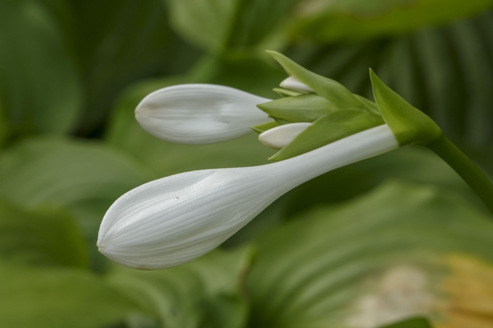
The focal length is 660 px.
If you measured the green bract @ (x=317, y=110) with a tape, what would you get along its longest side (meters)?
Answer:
Roughly 0.039 m.
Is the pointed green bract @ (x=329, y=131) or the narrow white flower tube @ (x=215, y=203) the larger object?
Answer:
The narrow white flower tube, by longest dimension.
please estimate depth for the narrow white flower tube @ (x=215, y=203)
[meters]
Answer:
That's 0.187 m.
